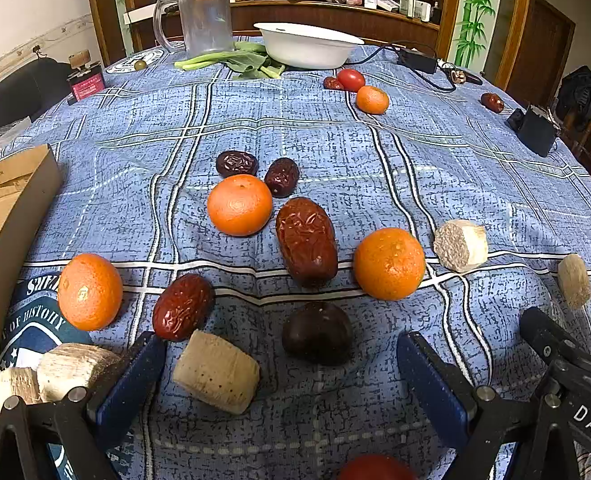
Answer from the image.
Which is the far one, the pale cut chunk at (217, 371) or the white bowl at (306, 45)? white bowl
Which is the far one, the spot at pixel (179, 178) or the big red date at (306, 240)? spot at pixel (179, 178)
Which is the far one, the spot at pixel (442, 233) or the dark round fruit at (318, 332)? spot at pixel (442, 233)
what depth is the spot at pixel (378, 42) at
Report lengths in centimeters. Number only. 70.1
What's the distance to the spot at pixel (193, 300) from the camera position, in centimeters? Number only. 10.4
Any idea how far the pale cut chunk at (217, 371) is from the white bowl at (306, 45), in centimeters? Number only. 34.9
